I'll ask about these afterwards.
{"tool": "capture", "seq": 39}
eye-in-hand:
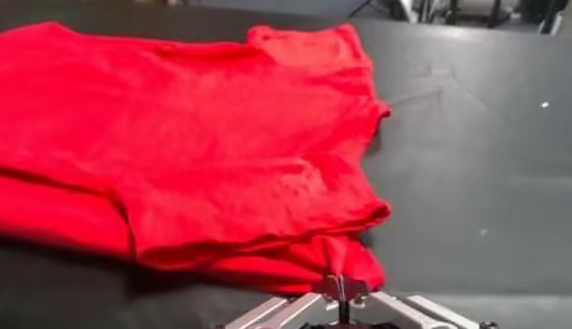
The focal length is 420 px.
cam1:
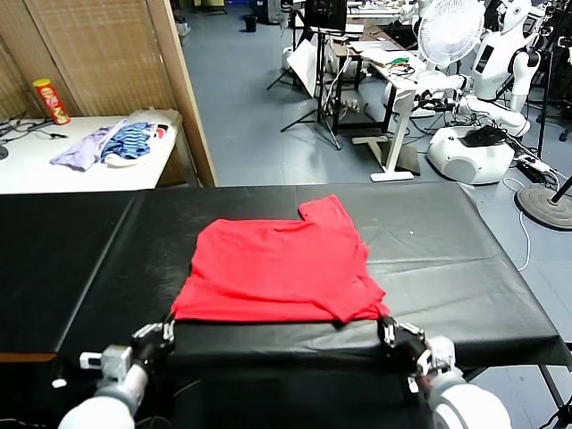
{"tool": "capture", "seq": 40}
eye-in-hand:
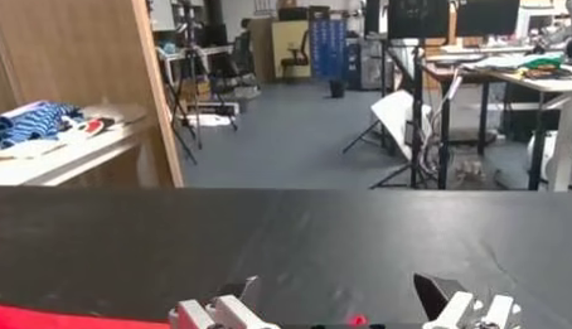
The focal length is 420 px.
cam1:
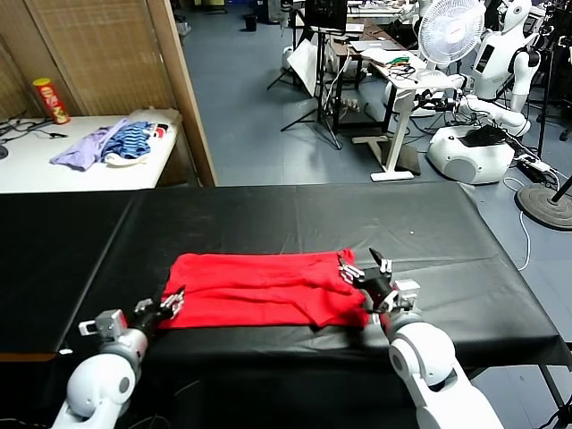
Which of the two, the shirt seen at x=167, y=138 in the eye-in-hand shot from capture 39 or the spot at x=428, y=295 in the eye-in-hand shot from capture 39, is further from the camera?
The shirt seen at x=167, y=138 in the eye-in-hand shot from capture 39.
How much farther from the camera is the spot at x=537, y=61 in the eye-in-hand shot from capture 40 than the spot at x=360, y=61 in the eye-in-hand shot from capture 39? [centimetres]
107.9 cm.
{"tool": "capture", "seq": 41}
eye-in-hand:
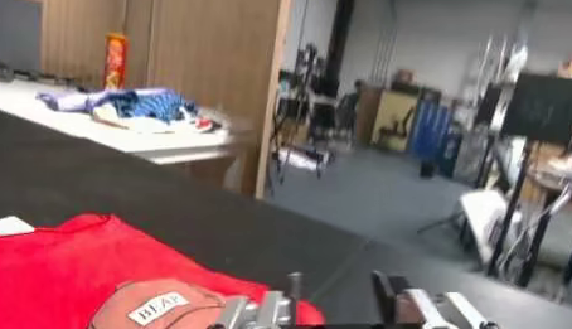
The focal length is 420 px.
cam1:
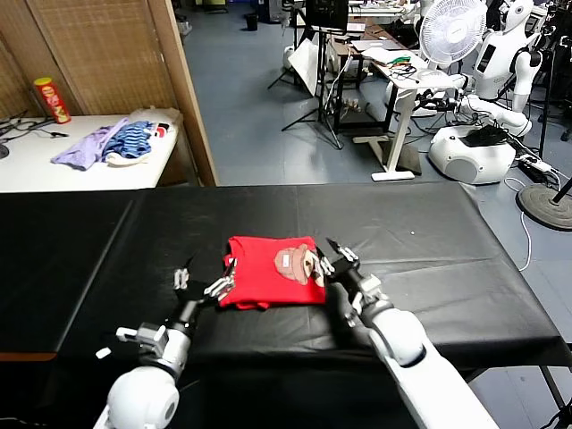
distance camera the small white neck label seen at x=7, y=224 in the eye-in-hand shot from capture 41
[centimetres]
40.1 cm.
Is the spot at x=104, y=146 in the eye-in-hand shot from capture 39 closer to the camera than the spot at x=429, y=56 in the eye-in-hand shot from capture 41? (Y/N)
Y.
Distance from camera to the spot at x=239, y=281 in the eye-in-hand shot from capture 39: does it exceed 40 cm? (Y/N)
N.
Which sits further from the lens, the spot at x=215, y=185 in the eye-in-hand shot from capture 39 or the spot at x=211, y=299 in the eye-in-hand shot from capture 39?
The spot at x=215, y=185 in the eye-in-hand shot from capture 39.
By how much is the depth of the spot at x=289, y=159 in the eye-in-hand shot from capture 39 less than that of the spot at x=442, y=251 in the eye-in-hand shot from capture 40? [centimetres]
12.3 cm.
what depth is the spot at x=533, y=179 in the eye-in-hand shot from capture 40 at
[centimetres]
212.1 cm.
